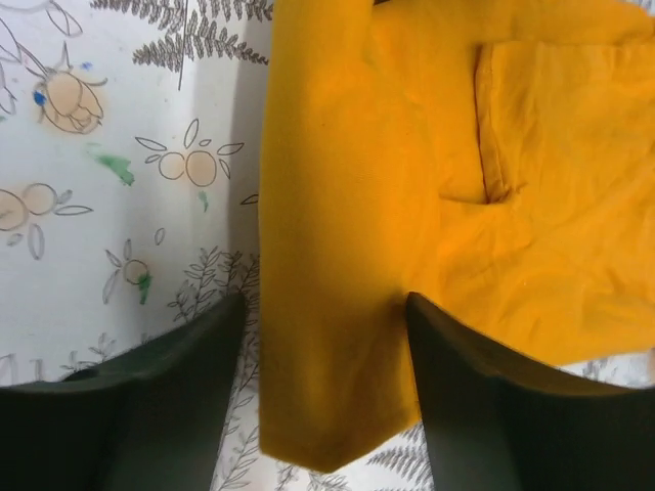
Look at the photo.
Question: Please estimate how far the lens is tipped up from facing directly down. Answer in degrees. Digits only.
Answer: 25

